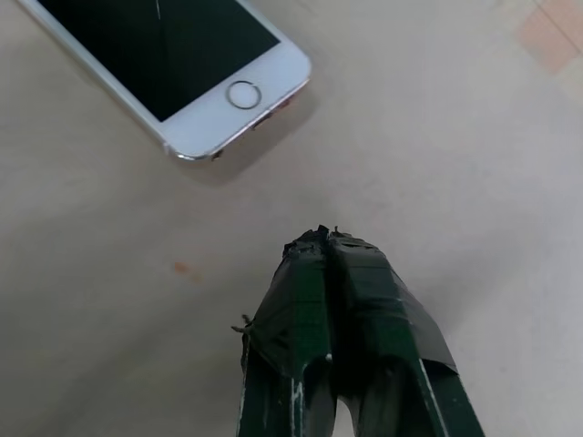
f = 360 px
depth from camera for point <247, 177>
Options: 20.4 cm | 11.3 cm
11.3 cm
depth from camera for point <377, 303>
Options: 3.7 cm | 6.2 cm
6.2 cm
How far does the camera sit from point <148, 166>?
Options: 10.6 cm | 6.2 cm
10.6 cm
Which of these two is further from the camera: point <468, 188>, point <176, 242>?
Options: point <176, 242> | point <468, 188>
point <468, 188>
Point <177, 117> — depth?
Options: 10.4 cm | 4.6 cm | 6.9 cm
10.4 cm
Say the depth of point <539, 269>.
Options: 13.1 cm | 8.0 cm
13.1 cm
